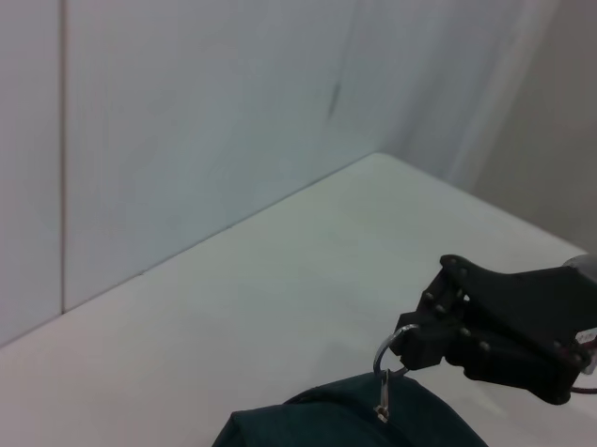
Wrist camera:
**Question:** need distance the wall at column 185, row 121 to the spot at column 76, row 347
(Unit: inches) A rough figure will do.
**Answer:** About 8 inches apart.

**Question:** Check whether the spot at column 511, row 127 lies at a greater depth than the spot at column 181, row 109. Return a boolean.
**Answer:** True

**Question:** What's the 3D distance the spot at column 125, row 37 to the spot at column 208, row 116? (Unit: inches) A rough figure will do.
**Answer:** The distance is about 5 inches.

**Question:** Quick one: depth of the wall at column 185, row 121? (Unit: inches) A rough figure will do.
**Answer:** Roughly 20 inches.

